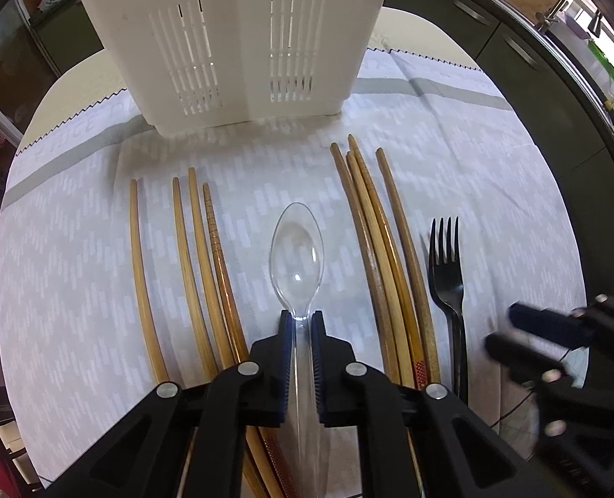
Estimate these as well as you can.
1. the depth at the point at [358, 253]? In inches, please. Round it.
It's roughly 5 in from the lens.
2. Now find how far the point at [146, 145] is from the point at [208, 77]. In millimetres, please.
About 71 mm, straight-line.
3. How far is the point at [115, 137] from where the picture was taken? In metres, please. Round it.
It's about 0.14 m away.
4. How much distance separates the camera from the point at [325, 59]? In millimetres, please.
Close to 110 mm.
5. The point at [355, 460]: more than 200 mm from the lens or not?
no
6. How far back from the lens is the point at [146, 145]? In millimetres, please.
Estimated at 142 mm.
